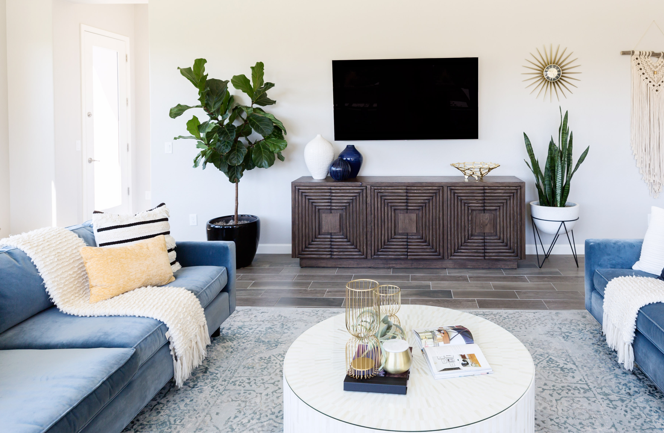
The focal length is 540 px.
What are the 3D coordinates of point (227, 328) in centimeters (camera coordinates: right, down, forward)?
(-62, 67, 341)

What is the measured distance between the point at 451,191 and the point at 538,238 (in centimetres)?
107

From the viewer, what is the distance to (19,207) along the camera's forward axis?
18.2 ft

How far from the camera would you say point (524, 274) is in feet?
14.1

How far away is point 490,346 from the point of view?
2.03 metres

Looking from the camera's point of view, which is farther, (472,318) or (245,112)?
(245,112)

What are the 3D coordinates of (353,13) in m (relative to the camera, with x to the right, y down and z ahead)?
(0.21, -1.88, 4.88)

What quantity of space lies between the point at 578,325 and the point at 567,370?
0.66 m

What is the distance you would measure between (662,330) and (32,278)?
2.69 meters

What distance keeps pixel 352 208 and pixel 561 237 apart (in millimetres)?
1993

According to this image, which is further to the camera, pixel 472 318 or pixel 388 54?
pixel 388 54

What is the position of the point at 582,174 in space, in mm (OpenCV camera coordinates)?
(2310, -386, 4715)

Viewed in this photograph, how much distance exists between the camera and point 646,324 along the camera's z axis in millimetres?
2271

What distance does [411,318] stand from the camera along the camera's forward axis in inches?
92.9

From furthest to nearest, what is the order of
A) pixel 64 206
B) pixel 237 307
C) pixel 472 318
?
pixel 64 206 → pixel 237 307 → pixel 472 318

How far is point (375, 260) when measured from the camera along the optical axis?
469 centimetres

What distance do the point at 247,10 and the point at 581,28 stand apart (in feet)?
10.1

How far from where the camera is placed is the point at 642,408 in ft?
7.23

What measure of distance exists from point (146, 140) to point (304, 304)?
161 inches

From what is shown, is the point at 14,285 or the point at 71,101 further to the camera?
the point at 71,101

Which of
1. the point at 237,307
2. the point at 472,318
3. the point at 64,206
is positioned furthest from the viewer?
the point at 64,206

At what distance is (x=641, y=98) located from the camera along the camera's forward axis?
4505 mm

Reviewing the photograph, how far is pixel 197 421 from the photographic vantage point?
236 cm
